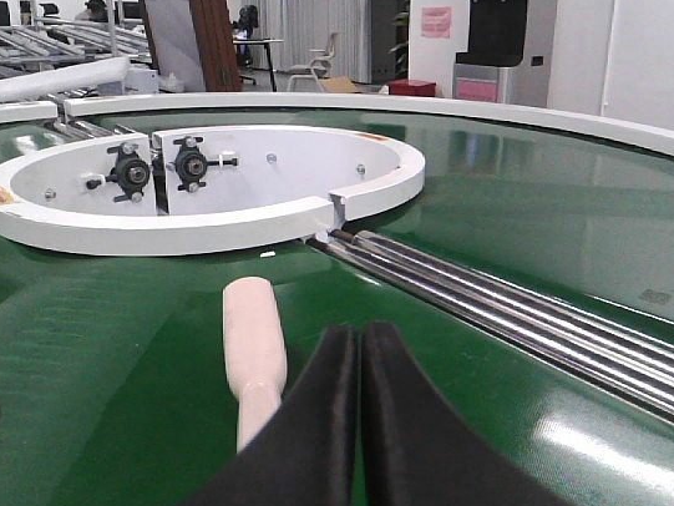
| larger camera distance the spot at (72, 162) or the spot at (244, 136) | The spot at (244, 136). |
| the spot at (633, 41) / the spot at (244, 136) distance | 310.6 cm. |
| distance from camera to the spot at (633, 41) | 345.5 cm. |
| point-to-point distance the spot at (72, 162)–the spot at (39, 104) | 62.2 cm. |
